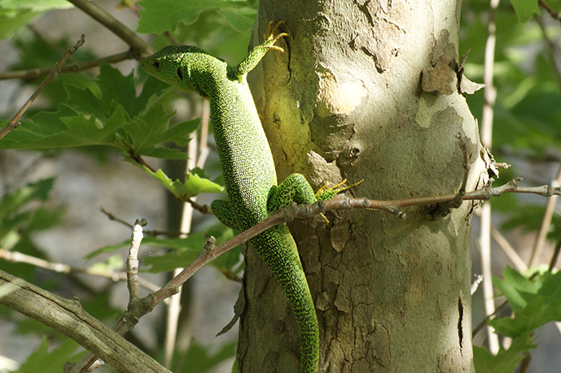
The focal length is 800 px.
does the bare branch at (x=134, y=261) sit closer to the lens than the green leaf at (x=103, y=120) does yes
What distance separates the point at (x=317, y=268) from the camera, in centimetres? around 37.6 cm
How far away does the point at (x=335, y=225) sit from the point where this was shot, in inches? around 14.5 in
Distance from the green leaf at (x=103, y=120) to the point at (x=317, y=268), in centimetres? around 18.2 cm
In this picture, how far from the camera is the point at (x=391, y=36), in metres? around 0.367 m
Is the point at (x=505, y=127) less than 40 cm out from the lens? no
